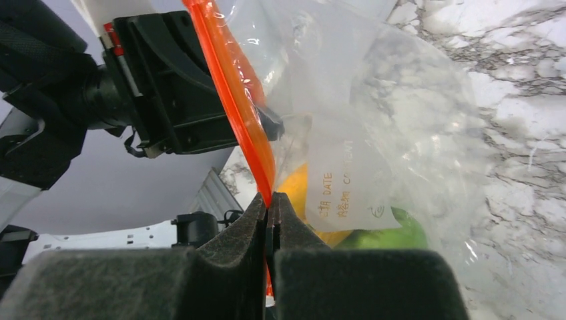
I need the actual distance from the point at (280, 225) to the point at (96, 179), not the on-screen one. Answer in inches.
It comes to 27.0 inches.
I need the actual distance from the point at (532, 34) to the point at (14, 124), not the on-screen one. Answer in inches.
It comes to 20.9 inches.
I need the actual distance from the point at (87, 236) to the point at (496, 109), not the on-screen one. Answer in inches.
It comes to 22.1 inches.
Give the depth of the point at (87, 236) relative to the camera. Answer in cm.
Somewhere near 41.6 centimetres.
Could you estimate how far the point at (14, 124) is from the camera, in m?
It's 0.248 metres away.
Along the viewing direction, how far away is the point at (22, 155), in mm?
246 millimetres, roughly.
